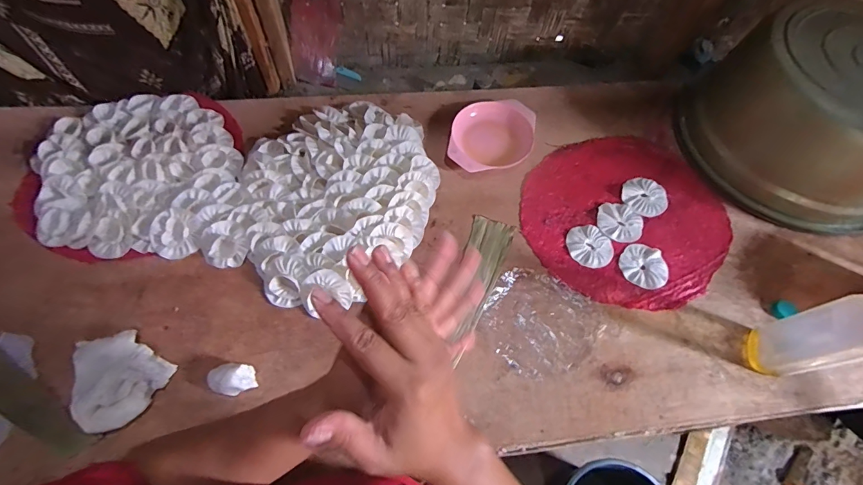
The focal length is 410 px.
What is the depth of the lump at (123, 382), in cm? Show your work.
Endpoints: (73, 369), (177, 369)
Physical size ≈ 12.9 cm
Size in the image = 177 − 73 = 104 px
Distance from the camera = focal length × physical size / size in the image = 410 × 12.9 / 104 = 50.9 cm
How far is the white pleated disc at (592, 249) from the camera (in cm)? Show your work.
Endpoints: (566, 247), (613, 247)
Physical size ≈ 7.8 cm
Size in the image = 613 − 566 = 47 px
Distance from the camera = focal length × physical size / size in the image = 410 × 7.8 / 47 = 68.0 cm
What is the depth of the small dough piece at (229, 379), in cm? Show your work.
Endpoints: (206, 380), (257, 380)
Physical size ≈ 6.6 cm
Size in the image = 257 − 206 = 51 px
Distance from the camera = focal length × physical size / size in the image = 410 × 6.6 / 51 = 53.1 cm
